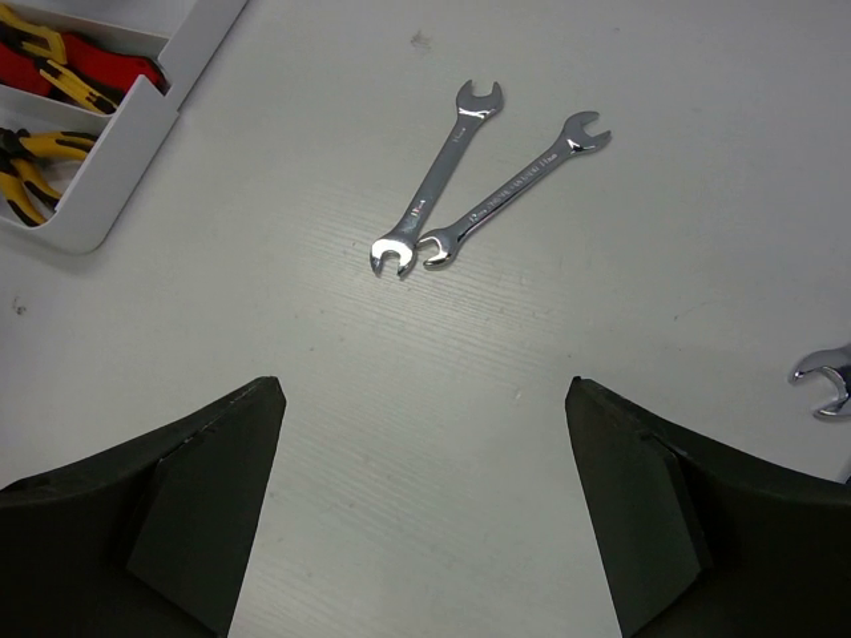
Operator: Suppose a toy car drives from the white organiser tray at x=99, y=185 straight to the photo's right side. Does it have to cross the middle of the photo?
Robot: yes
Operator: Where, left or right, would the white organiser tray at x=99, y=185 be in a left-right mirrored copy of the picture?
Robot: right
